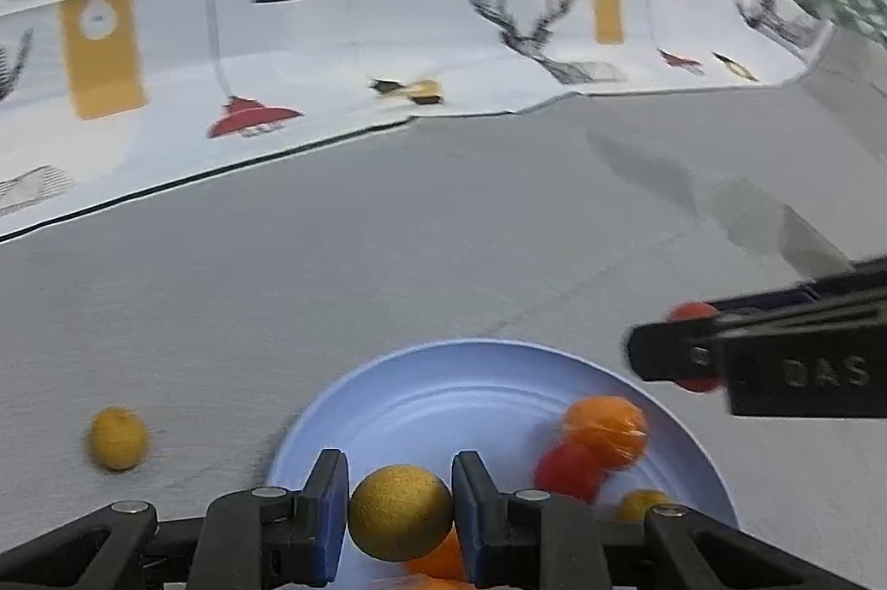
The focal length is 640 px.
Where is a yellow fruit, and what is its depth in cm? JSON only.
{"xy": [401, 512], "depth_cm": 13.2}
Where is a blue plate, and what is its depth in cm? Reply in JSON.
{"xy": [336, 416], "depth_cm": 27.5}
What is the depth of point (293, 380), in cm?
31.4
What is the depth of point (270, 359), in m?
0.320
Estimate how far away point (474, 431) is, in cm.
29.6
